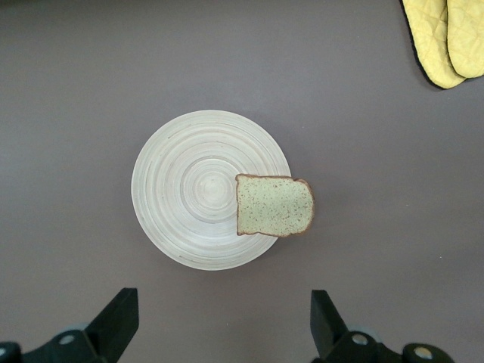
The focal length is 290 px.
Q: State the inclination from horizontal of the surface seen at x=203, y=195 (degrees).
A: 2
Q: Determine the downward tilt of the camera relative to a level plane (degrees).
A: 83
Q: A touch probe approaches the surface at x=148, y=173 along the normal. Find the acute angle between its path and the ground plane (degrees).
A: 68
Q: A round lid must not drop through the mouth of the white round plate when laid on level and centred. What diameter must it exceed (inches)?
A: 11
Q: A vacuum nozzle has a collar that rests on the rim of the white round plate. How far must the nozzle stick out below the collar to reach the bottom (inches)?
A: 1
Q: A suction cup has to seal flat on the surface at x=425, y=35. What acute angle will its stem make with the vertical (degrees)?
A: 11
